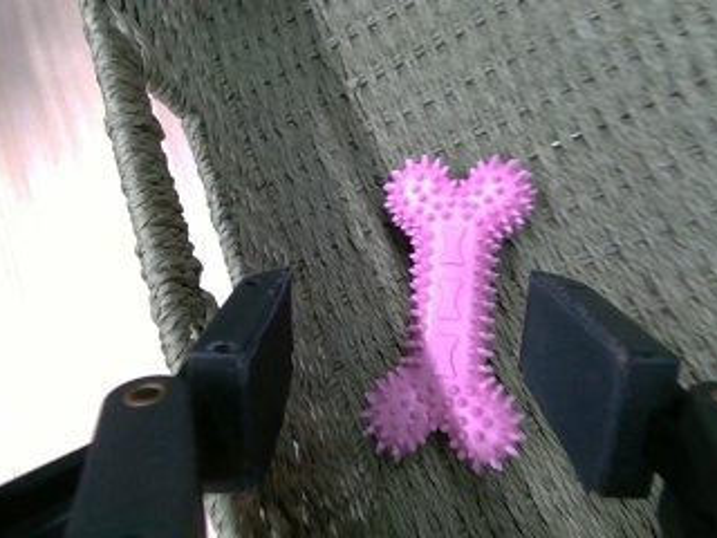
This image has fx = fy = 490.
The point at (200, 240) or the pink spiky bone toy at (453, 308): which one is farther away from the camera? Answer in a sentence.
Answer:
The point at (200, 240), it's more distant.
Now find how far the point at (480, 216) is from the point at (200, 240). Measure in centimeters. Answer in a sentence.
Answer:
That's roughly 14.2 centimeters.
For this photo, is the point at (36, 234) or the point at (480, 216) closer to the camera? Answer in a sentence.
Answer:
It looks like the point at (480, 216) is nearer.
From this vantage point, how far off is the point at (538, 52) in centimeters? Tell me briefly.
Answer:
22.0 centimeters.
how far away is the point at (561, 436) from the camera in this shot
Measure in centimeters. Tell me briefly.
Answer:
Close to 8.6 centimeters.
What is the distance between the camera and the point at (626, 436) in centimeters? Tell me briefly.
Answer:
Somewhere near 7.1 centimeters.
In this picture, how far from the camera is the point at (10, 126) in centimeters? Tell me briefly.
Answer:
Estimated at 30.0 centimeters.
The pink spiky bone toy at (453, 308) is how far from the point at (626, 436) in centimeters? Tell me briefly.
Answer:
Somewhere around 10.6 centimeters.
